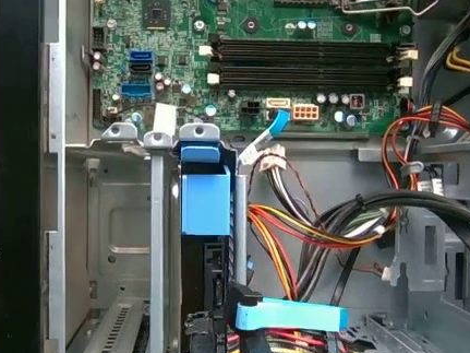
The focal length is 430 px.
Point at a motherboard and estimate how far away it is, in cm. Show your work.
Position in the image: (223, 23)
Edge pixels: (93, 24), (411, 24)
Apparent size = 411 − 93 = 318 px
Physical size ≈ 24.3 cm
Distance = focal length × physical size / apparent size = 430 × 24.3 / 318 = 32.9 cm
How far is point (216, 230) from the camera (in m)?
0.187
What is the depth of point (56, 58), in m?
0.174
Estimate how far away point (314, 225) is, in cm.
29.6
